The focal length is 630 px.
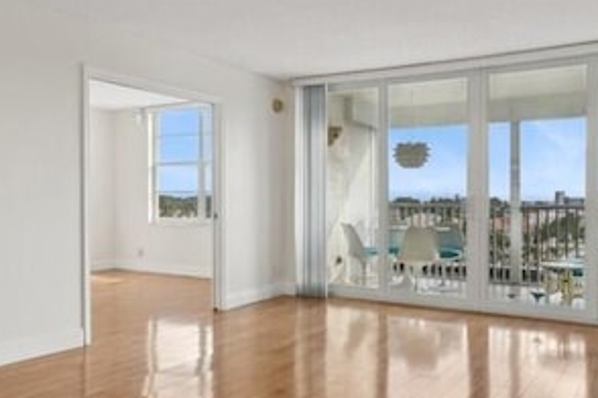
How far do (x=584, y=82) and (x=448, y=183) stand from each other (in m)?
1.44

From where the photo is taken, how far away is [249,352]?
4.30 meters

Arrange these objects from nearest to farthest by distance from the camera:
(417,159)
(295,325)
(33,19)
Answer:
(33,19)
(295,325)
(417,159)

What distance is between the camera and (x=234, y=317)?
5.53m

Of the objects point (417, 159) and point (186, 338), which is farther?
point (417, 159)

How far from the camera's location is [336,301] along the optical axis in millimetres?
6359

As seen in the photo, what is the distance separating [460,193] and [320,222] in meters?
1.50

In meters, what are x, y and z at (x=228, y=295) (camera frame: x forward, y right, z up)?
(5.96, -0.68, -0.93)

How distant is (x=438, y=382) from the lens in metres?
3.61

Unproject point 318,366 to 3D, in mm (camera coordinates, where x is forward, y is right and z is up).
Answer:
(3958, 119, -1070)

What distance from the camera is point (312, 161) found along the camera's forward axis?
6.69 m

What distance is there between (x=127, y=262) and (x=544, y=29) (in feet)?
21.2

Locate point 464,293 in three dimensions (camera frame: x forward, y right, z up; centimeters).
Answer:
(590, 155, -89)

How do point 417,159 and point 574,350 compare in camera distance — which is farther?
point 417,159

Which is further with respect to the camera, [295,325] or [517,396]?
[295,325]

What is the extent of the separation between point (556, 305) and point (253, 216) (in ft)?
9.65

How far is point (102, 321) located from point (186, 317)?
28.1 inches

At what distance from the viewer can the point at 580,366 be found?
3988 millimetres

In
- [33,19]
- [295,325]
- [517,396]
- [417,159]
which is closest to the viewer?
[517,396]

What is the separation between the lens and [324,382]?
142 inches

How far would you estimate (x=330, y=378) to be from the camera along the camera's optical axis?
3694mm

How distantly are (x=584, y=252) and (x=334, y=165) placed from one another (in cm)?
261

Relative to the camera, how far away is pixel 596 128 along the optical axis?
5.26m
